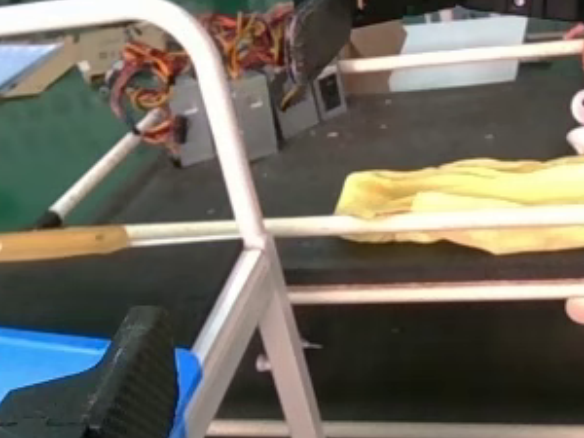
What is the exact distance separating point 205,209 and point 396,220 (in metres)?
0.408

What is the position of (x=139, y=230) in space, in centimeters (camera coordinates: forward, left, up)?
(107.3, 18.3, -1.7)

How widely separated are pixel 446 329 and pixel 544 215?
1.764 feet

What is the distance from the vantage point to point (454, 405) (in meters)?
1.401

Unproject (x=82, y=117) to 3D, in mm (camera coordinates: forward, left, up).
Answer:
(4370, 1009, 488)

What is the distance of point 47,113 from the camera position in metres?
4.474

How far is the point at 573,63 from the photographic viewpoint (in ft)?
5.809

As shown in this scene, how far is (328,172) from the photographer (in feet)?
4.903

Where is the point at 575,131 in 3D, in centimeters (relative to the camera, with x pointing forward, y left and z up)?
(134.9, -46.2, 14.3)

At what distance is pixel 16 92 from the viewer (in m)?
4.792

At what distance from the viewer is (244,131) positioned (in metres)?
1.598

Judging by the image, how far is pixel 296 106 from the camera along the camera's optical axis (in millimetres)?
1689

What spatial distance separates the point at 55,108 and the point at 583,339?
3.539 metres

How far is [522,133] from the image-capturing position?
58.54 inches

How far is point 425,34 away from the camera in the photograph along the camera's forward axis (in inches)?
81.47
